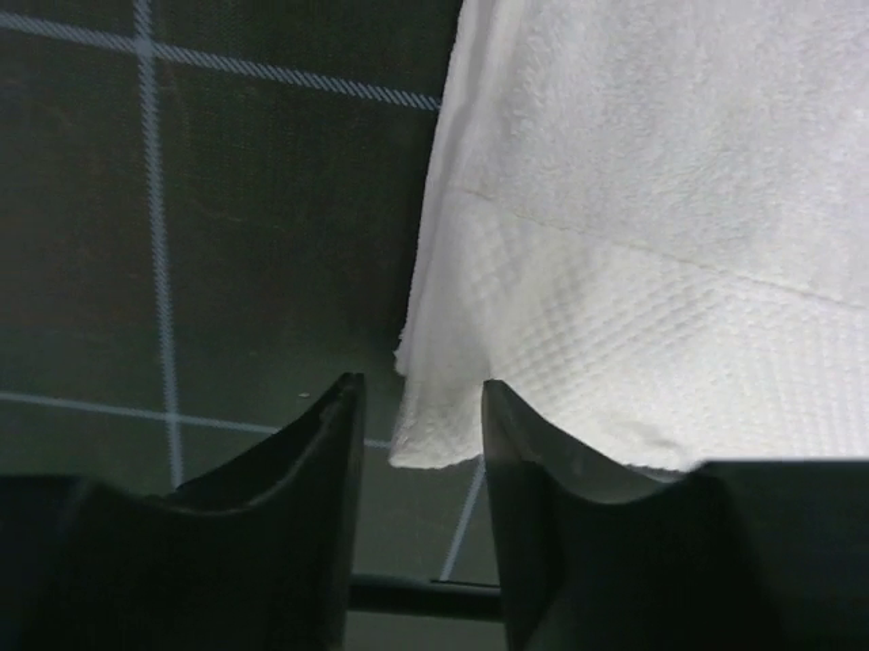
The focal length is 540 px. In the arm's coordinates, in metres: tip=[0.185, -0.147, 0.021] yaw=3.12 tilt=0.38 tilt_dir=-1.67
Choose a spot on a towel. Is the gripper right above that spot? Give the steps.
Towel: pixel (644, 231)
Where the gripper would land: (423, 393)
Error right in the picture ≈ 0.059 m
Error up in the picture ≈ 0.043 m
Picture right, in the arm's axes = (cos(yaw), sin(yaw)) = (cos(3.12), sin(3.12)) = (-1.000, 0.022)
Picture up, in the arm's axes = (-sin(yaw), cos(yaw)) = (-0.022, -1.000)
Move = error right · picture right + error up · picture up = 0.059 · (-1.000, 0.022) + 0.043 · (-0.022, -1.000) = (-0.060, -0.042) m
New position = tip + move = (0.185, -0.147) + (-0.060, -0.042) = (0.125, -0.189) m
Distance to move = √((-0.060)² + (-0.042)²) = 0.073 m
Lined up (within 0.02 m)? 0.073 ≥ 0.02, so no
